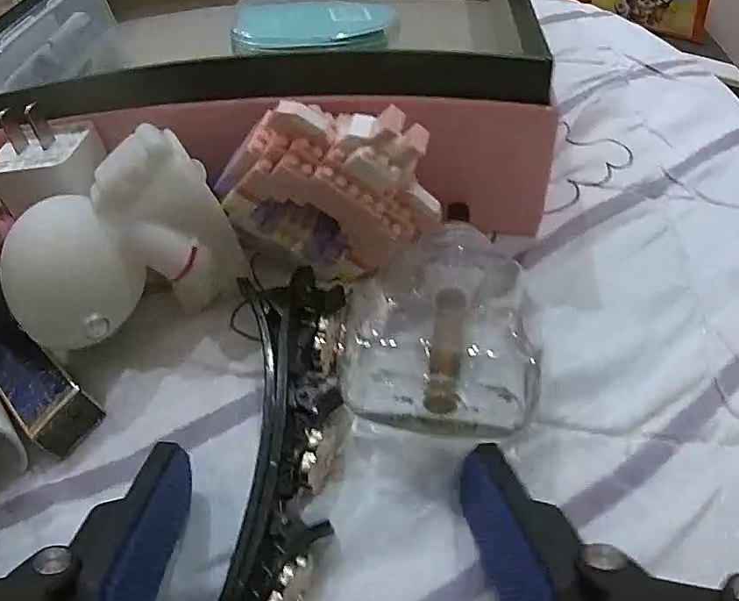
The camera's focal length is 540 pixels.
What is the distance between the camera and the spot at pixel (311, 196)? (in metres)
0.130 metres.
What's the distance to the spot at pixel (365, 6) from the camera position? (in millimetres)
Depth: 207 millimetres.
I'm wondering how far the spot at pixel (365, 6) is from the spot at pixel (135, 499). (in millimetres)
approx 205 millimetres
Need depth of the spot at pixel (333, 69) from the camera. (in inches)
Roughly 5.3 inches.
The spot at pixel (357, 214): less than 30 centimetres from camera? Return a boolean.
True
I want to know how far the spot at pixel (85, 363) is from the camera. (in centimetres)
About 14.3 centimetres from the camera.
